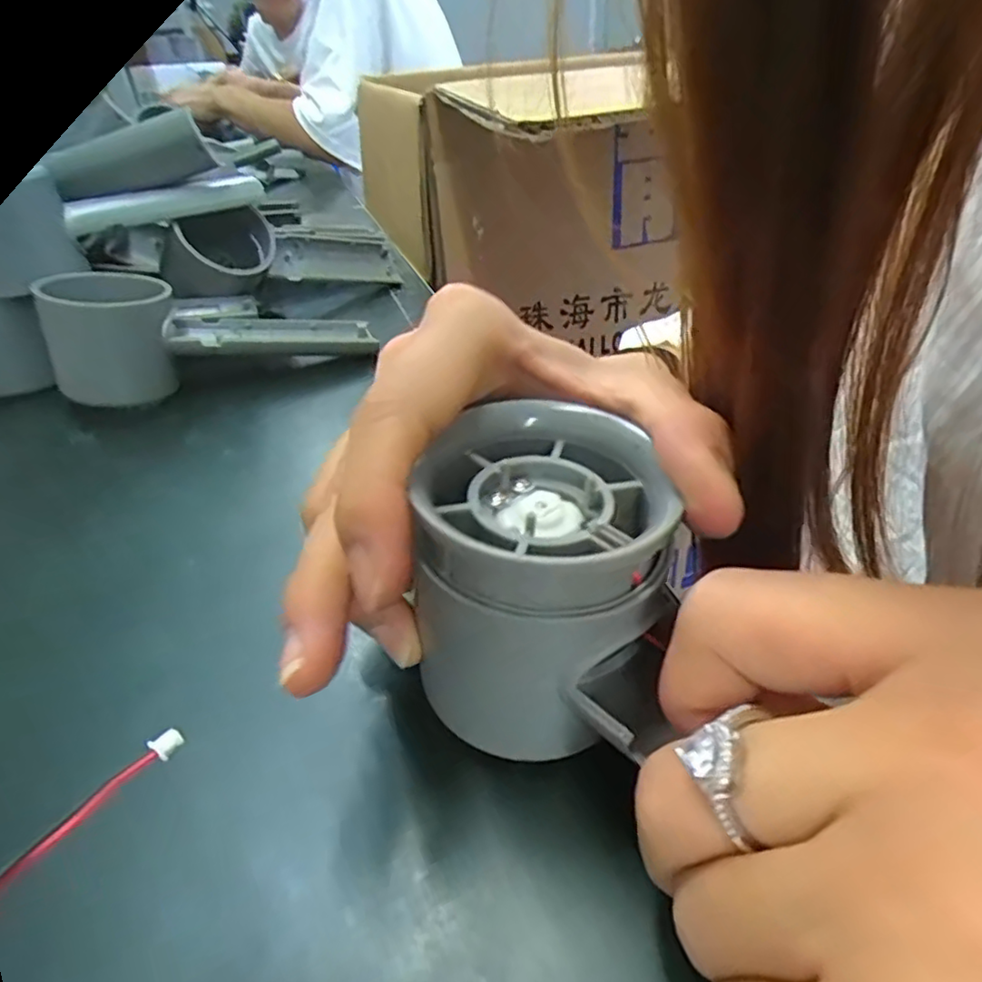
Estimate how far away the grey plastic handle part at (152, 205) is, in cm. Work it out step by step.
Opposite edges: (65, 221), (264, 187)
True size ≈ 11.3 cm
Size in pixels = sqrt((264 - 65)^2 + (221 - 187)^2) = 202 px
Focal length ≈ 630 px
Distance from the camera = focal length * true size / size in pixels = 630 * 11.3 / 202 = 35.2 cm
